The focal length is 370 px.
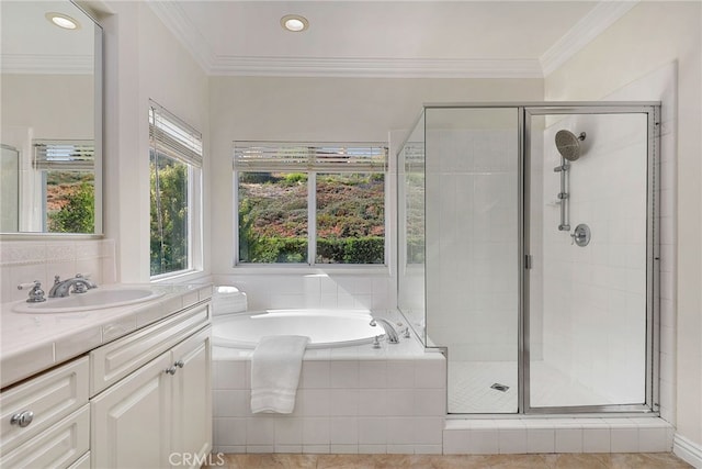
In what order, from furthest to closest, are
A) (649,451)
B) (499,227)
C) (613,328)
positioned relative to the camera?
(499,227), (613,328), (649,451)

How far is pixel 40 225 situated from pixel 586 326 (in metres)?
3.03

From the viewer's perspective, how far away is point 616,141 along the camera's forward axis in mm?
2195

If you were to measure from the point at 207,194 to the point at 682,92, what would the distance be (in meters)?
3.10

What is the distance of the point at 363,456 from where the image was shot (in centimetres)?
187

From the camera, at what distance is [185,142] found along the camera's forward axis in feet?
8.78

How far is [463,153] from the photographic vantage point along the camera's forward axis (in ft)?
9.27

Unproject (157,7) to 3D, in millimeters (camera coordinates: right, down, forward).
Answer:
(-1129, -1324, 2148)

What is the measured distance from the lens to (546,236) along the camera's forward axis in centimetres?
246

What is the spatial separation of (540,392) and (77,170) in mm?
2624

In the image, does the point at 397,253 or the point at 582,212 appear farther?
the point at 397,253

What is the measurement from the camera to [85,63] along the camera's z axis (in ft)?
5.41

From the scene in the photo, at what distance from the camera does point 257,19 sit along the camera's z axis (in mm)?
2418

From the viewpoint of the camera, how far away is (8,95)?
4.25 feet

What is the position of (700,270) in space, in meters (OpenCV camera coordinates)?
(1.65, 0.17, 1.74)

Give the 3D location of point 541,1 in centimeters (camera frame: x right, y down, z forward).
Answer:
(116, -142, 224)

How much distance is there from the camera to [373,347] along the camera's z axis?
2.05m

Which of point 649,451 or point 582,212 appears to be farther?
point 582,212

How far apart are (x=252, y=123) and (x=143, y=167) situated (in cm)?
125

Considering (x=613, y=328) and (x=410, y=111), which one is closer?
(x=613, y=328)

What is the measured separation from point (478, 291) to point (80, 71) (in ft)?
8.96

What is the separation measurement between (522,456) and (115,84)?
8.96ft

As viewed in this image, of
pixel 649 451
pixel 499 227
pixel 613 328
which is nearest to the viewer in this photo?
pixel 649 451
